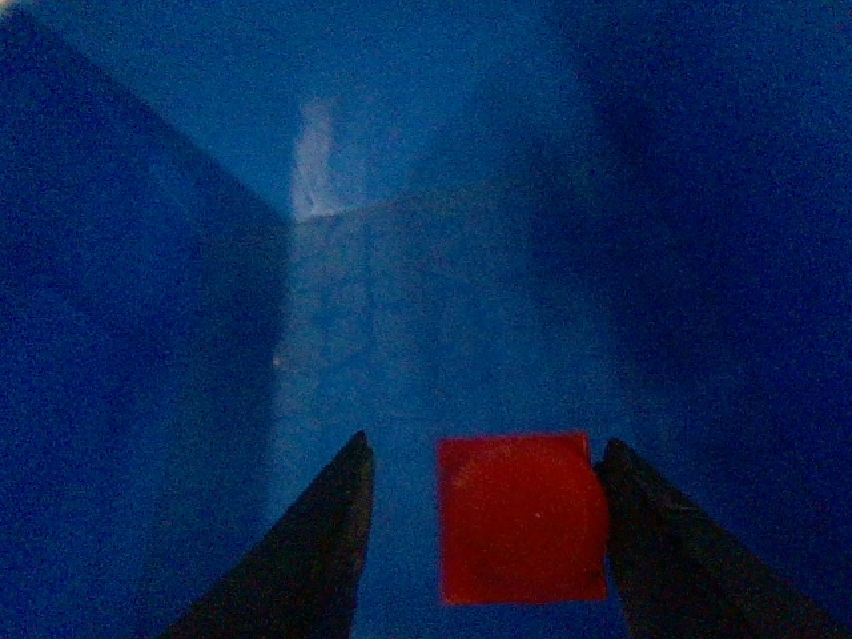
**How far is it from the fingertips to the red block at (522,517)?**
0.7 in.

